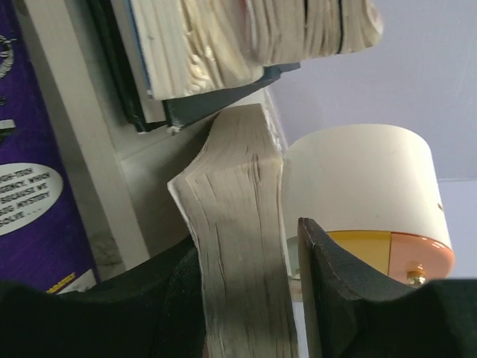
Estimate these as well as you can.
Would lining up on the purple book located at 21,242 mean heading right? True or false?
False.

